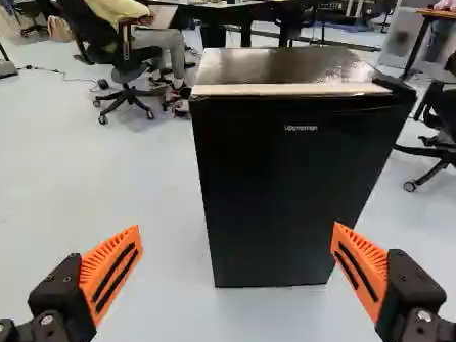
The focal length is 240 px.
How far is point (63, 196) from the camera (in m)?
1.43
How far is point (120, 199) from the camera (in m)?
1.40
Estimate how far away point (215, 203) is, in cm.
68.0
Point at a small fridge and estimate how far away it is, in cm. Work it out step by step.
Location: (282, 178)
Edges: (198, 168), (385, 165)
Size in pixels = √((385 − 198)² + (168 − 165)²) = 187 px
Actual size ≈ 46.1 cm
Distance = focal length × actual size ÷ size in pixels = 240 × 46.1 ÷ 187 = 59.2 cm
